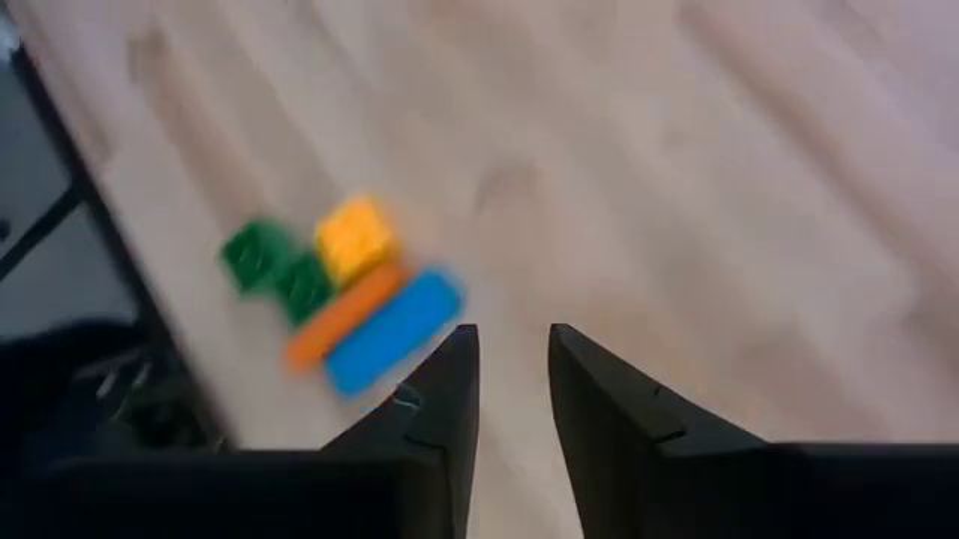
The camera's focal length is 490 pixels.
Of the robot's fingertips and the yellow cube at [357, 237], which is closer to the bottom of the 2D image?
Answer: The robot's fingertips.
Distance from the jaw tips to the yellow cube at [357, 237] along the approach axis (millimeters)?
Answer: 130 millimeters.
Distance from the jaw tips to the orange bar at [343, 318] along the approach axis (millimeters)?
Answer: 115 millimeters.
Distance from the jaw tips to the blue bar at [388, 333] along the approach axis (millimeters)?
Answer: 113 millimeters.
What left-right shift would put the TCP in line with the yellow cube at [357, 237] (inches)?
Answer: Left: 2.7 inches.
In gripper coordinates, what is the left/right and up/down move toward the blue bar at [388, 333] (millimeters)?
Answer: Left: 53 millimeters and down: 57 millimeters.
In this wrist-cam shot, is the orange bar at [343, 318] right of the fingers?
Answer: No.
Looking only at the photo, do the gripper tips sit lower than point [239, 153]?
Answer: Yes.
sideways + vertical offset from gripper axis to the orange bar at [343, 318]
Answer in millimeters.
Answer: Left: 75 millimeters and down: 50 millimeters.
